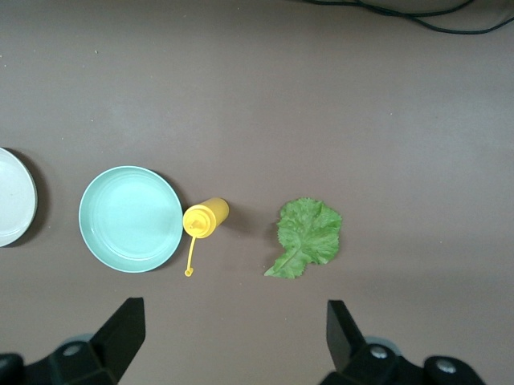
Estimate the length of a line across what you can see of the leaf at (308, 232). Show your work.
Real size ≈ 14.2 cm
Edge pixels: (298, 276), (317, 200)
Size in the image = √((317 − 298)² + (276 − 200)²) = 78 px
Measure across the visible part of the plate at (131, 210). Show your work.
Real size ≈ 19.6 cm
Edge pixels: (130, 166), (130, 272)
Size in the image = 272 − 166 = 106 px
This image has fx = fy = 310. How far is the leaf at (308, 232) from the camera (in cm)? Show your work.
Distance from the camera = focal length × real size / size in the image = 310 × 14.2 / 78 = 56.4 cm
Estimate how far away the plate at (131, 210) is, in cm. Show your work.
Distance from the camera = focal length × real size / size in the image = 310 × 19.6 / 106 = 57.3 cm
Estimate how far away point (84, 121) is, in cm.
58.1
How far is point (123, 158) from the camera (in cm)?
58.1
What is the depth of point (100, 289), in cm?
60.9
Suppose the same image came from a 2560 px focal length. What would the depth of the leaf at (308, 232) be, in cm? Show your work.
Distance from the camera = focal length × real size / size in the image = 2560 × 14.2 / 78 = 466.1 cm
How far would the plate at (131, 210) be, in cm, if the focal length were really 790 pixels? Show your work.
Distance from the camera = focal length × real size / size in the image = 790 × 19.6 / 106 = 146.1 cm
